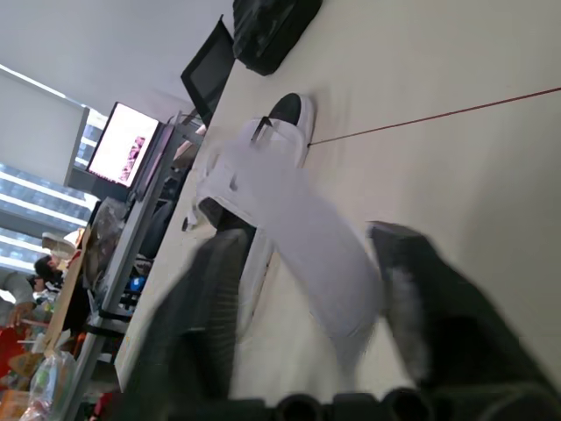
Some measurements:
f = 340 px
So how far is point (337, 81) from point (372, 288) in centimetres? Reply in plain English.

That's roughly 30.2 centimeters.

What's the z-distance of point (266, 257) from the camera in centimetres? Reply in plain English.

30.6 centimeters, roughly.

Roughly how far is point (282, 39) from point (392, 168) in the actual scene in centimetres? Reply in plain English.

~32.1 centimeters

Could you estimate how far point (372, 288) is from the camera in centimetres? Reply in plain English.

The camera is 8.5 centimeters from point (372, 288).

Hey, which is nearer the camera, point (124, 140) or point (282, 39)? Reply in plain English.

Point (282, 39) is nearer the lens.

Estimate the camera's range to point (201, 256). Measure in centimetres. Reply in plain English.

It's 8.1 centimeters away.

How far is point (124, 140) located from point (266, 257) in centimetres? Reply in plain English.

approx 140.5 centimeters

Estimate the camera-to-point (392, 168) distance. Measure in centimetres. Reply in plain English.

Approximately 23.0 centimeters.

